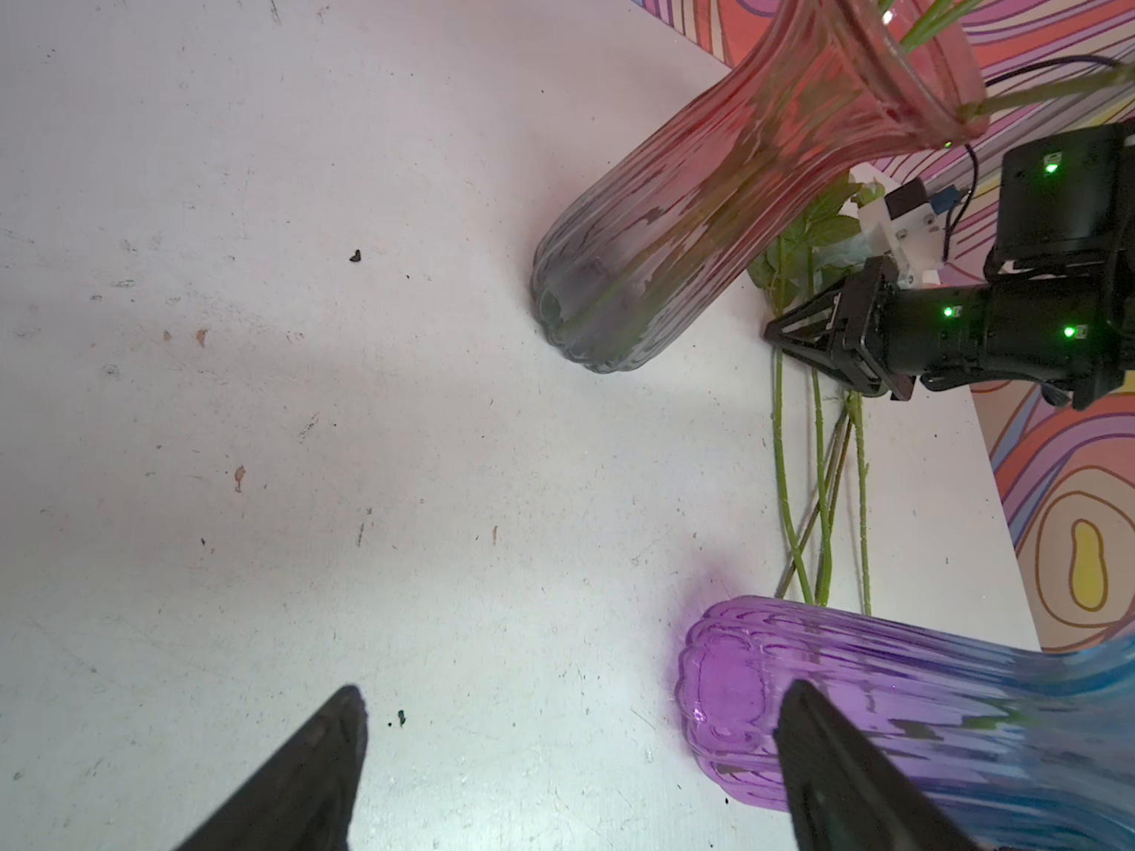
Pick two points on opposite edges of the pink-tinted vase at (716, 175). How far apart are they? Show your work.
True span ≈ 20.1 cm
Opposite edges: (534, 300), (900, 50)
Apparent span = √((900 − 534)² + (300 − 50)²) = 443 px
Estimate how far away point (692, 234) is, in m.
0.240
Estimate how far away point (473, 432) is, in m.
0.282
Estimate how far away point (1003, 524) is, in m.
0.589
